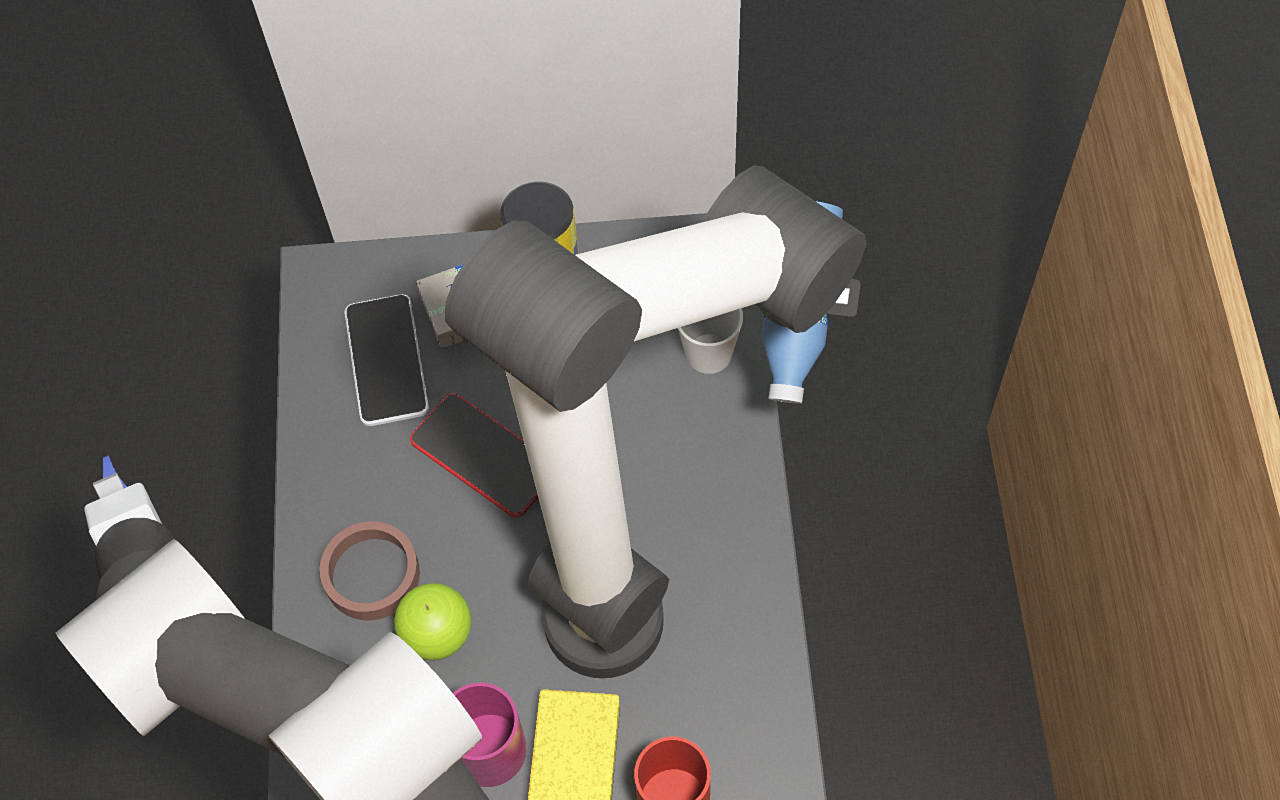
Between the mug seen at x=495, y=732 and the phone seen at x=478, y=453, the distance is 0.29 metres.
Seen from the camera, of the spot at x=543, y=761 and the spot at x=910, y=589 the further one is the spot at x=910, y=589.
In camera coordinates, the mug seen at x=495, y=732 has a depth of 1.61 metres.
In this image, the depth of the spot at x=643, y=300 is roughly 1.14 metres.
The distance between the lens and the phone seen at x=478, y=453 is 1.74 metres.
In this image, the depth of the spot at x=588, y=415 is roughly 1.20 metres.
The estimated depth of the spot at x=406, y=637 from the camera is 1.61 metres.
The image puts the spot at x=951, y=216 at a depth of 2.58 metres.
